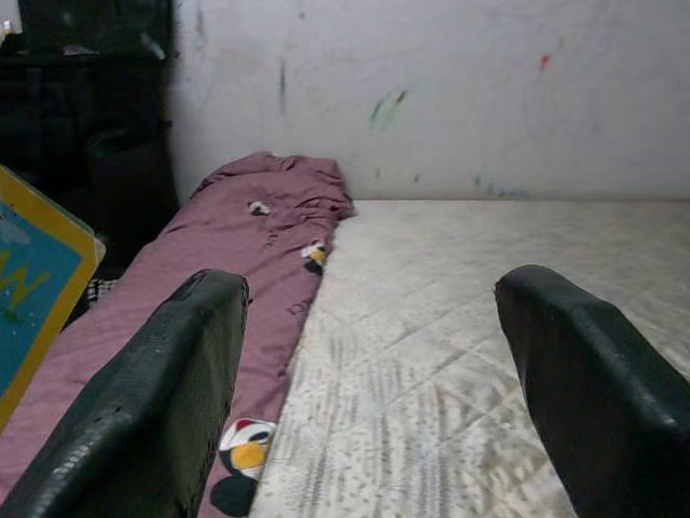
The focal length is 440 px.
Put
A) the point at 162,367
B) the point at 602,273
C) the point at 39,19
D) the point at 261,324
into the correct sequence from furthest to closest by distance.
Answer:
the point at 39,19
the point at 602,273
the point at 261,324
the point at 162,367

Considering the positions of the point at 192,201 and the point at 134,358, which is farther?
the point at 192,201

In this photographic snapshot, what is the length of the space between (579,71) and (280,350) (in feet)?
3.39

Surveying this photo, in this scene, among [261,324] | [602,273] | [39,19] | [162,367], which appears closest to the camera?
[162,367]

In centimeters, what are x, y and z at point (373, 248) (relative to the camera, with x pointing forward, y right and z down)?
(102.1, 6.5, -1.6)

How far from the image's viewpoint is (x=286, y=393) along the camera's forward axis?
622 mm

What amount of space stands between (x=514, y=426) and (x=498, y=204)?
2.647 ft

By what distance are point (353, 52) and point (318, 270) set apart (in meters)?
0.63

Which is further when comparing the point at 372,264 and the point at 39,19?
the point at 39,19

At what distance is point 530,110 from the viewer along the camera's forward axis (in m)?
1.18

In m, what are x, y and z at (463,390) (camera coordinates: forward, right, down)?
(0.614, 0.165, 0.189)

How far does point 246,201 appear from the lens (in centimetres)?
114.5

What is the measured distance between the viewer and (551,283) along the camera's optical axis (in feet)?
0.29

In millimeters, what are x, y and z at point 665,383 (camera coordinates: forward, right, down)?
(60, 44, 17)

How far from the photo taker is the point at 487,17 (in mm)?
1097

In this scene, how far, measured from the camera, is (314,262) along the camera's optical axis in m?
0.93

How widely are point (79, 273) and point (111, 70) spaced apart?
33.39 inches

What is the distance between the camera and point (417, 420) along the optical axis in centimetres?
57.2

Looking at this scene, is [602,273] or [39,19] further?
[39,19]

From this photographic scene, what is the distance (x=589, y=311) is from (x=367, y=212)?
1.16 m

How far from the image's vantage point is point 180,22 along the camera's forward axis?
3.882 feet

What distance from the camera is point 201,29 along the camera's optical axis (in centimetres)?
118.6
